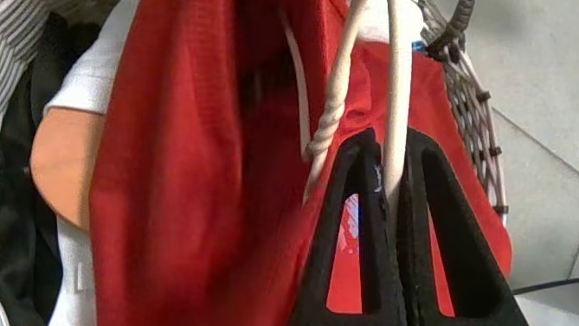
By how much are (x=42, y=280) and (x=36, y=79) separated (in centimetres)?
13.9

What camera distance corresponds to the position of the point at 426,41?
393mm

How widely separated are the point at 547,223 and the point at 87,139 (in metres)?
0.686

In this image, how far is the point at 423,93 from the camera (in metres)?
0.361

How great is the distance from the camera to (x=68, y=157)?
1.121ft

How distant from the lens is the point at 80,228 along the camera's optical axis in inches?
13.18

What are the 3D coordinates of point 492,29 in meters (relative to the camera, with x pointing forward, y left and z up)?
(0.900, -0.336, 0.220)

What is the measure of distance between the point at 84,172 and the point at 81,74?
0.063 metres

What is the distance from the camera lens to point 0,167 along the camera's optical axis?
1.274ft

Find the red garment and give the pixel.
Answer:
[189,154]

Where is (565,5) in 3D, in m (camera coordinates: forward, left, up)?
(0.962, -0.493, 0.281)

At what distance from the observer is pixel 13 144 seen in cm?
39.9

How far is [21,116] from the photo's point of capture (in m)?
0.402

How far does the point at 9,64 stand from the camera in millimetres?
392
